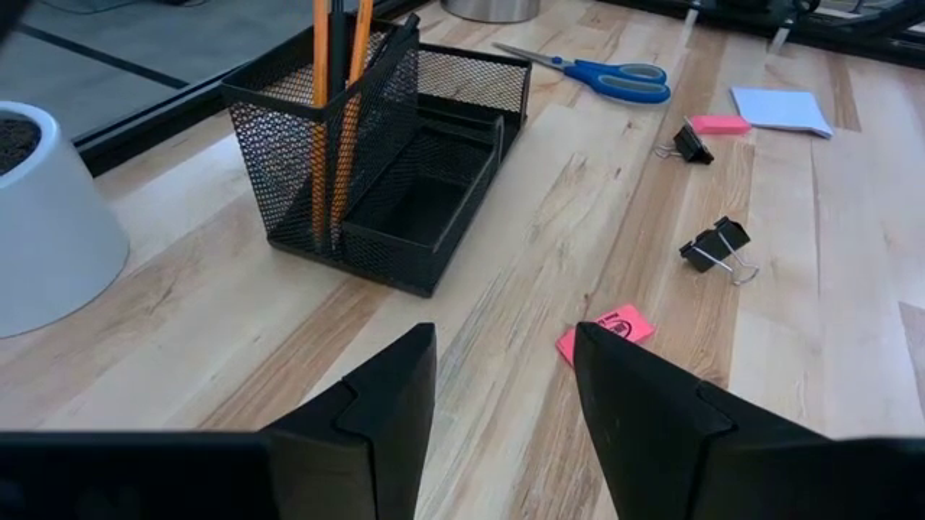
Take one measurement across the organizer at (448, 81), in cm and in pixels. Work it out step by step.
Actual size ≈ 12.5 cm
Edges: (322, 261), (394, 41)
Apparent size = √((394 - 322)² + (261 - 41)²) = 231 px
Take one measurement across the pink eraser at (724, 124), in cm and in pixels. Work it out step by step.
Actual size ≈ 5.1 cm
Edges: (691, 124), (749, 124)
Apparent size = 749 - 691 = 58 px
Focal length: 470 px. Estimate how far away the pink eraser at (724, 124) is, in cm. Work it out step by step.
Depth = focal length · actual size / apparent size = 470 · 5.1 / 58 = 41.3 cm
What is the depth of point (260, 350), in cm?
22.8
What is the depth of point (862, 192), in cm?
35.3
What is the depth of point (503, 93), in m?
0.373
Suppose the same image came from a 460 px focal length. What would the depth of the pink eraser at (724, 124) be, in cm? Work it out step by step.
Depth = focal length · actual size / apparent size = 460 · 5.1 / 58 = 40.4 cm
